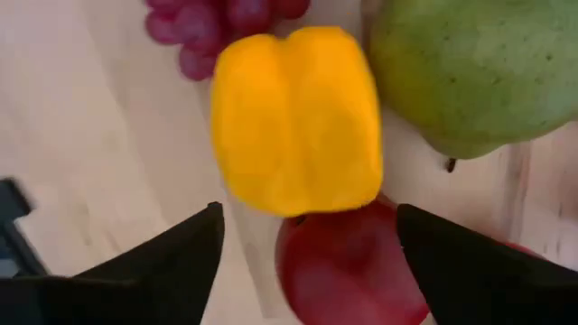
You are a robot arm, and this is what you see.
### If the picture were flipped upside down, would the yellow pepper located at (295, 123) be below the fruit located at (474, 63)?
no

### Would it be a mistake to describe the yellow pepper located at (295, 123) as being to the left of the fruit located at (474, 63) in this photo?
no

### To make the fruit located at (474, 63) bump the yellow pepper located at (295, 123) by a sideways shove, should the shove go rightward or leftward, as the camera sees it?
leftward

